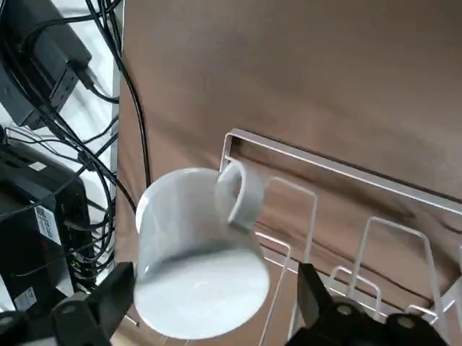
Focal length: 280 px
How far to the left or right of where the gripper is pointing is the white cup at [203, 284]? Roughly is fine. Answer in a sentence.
Measured left/right from the fingertips, the white cup sits 5mm left.

